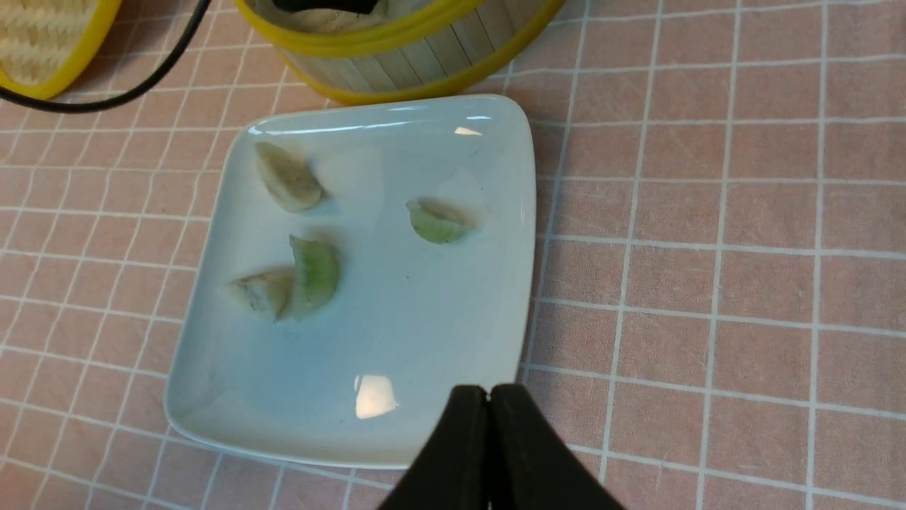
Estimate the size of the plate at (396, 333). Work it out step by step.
Physical size: about 23.6 cm
Edges: (337, 466), (368, 106)
Size in pixels = sqrt((368 - 337)^2 + (466 - 106)^2) = 361 px
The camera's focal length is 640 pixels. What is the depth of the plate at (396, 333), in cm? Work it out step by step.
Distance = focal length * physical size / size in pixels = 640 * 23.6 / 361 = 41.8 cm
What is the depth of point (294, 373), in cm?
40.6
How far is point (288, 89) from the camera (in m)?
0.50
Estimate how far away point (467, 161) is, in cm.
41.3
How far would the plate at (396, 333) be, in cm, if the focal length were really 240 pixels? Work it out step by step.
Distance = focal length * physical size / size in pixels = 240 * 23.6 / 361 = 15.7 cm
